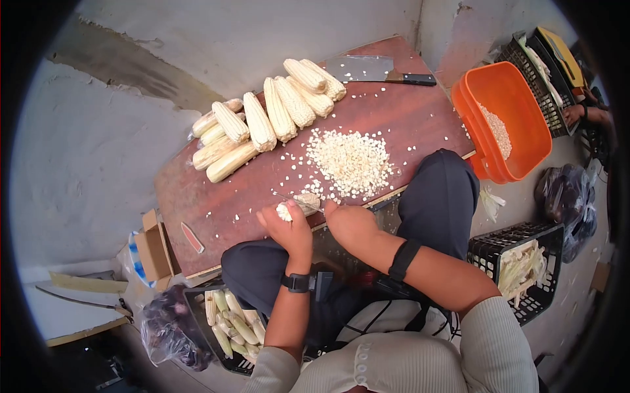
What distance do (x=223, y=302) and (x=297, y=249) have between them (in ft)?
1.836

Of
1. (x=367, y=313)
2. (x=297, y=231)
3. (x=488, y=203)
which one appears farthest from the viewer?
(x=488, y=203)

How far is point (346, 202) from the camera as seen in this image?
17.93 inches

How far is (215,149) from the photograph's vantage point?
465mm

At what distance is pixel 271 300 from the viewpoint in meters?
0.369

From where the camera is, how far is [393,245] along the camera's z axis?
293mm

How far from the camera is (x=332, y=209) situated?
0.360m

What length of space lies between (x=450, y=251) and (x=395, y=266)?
0.146 meters

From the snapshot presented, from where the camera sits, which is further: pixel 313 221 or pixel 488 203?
pixel 488 203

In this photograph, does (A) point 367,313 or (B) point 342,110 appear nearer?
(A) point 367,313

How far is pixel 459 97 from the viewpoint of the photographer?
0.364 meters

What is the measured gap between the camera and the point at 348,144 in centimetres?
44.5

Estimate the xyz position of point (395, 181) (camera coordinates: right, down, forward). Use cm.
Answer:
(18.5, -3.8, 43.5)

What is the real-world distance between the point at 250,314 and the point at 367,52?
977mm

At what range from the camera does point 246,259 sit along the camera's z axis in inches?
14.67

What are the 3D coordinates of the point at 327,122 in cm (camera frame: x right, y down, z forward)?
(3.0, -18.2, 46.1)

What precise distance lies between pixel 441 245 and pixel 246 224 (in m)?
0.454

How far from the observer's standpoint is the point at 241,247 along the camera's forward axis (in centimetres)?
39.3

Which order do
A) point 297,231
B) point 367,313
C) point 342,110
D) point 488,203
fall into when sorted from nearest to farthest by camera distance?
point 297,231 < point 367,313 < point 342,110 < point 488,203

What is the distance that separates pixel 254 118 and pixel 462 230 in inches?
19.96

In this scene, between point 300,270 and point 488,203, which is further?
point 488,203

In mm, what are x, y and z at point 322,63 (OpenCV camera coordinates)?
(20, -368, 461)

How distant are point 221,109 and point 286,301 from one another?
0.459 metres
